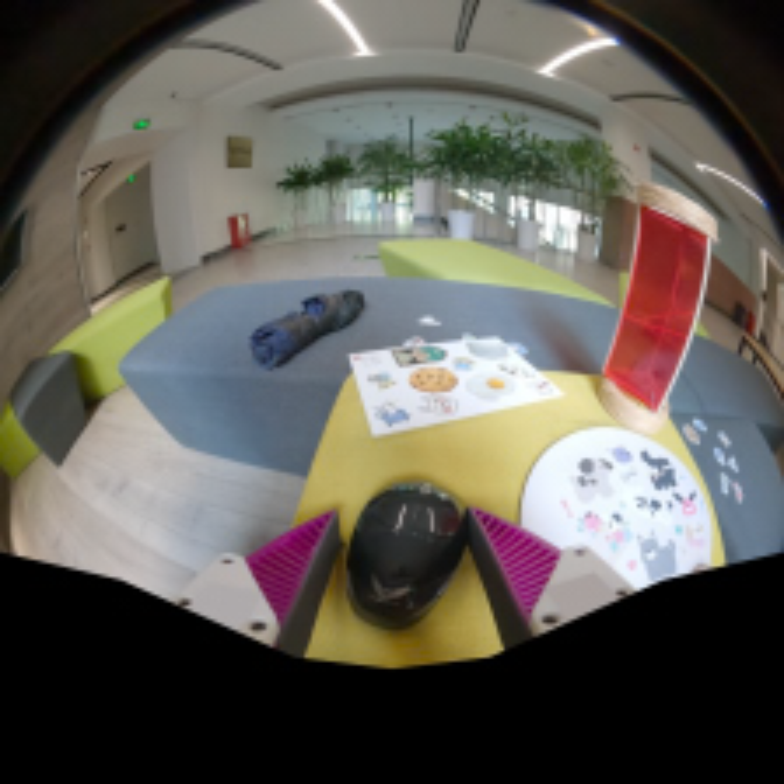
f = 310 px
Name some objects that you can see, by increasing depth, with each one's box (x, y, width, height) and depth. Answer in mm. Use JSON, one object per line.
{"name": "white rectangular sticker sheet", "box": [350, 336, 214, 102], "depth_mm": 308}
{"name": "dark blue folded umbrella", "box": [248, 290, 116, 81], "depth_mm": 422}
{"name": "lime green bench", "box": [378, 238, 234, 70], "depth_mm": 990}
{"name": "green potted plant", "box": [511, 133, 49, 119], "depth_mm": 2605}
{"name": "green potted plant", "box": [424, 119, 73, 119], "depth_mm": 2673}
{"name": "green potted plant", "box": [486, 112, 42, 116], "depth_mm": 2731}
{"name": "red fire extinguisher box", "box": [228, 214, 24, 34], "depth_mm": 4081}
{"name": "green potted plant", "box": [357, 136, 56, 84], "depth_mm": 4735}
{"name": "green potted plant", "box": [315, 154, 39, 70], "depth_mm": 4835}
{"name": "green potted plant", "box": [276, 158, 39, 70], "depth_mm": 4912}

